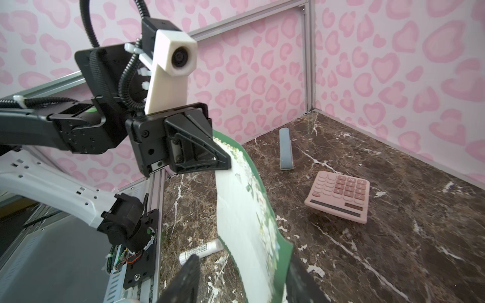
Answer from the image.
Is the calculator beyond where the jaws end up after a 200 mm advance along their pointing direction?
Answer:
Yes
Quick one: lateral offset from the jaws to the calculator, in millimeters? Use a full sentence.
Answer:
The arm's lateral step to align the jaws with the calculator is 237 mm to the right.
